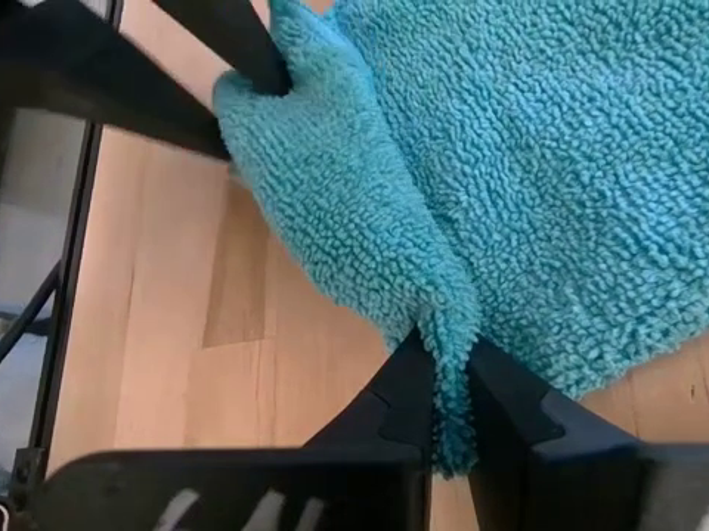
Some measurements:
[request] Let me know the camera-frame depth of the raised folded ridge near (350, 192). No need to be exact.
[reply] 121 millimetres, roughly.
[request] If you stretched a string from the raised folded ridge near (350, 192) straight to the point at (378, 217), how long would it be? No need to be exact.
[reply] It comes to 11 millimetres.
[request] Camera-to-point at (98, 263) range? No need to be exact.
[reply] I'd say 179 millimetres.
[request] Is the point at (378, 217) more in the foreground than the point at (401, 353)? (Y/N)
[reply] N
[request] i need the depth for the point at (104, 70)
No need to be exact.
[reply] Depth: 117 millimetres.
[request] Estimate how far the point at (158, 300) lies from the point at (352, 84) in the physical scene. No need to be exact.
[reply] I'd say 88 millimetres.
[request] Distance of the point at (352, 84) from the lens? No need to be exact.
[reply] Its depth is about 138 millimetres.
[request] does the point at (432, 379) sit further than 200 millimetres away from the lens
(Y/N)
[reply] N
